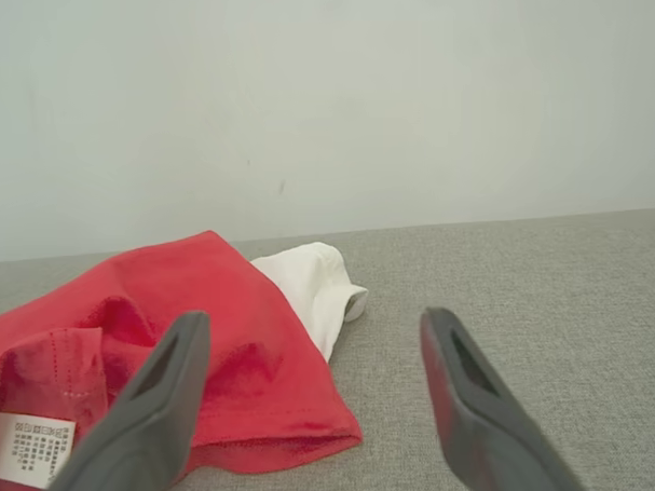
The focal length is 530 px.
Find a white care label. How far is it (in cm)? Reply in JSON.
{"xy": [28, 439], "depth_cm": 20.0}
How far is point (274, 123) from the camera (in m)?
0.582
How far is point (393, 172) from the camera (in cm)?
59.5
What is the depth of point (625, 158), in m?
0.561
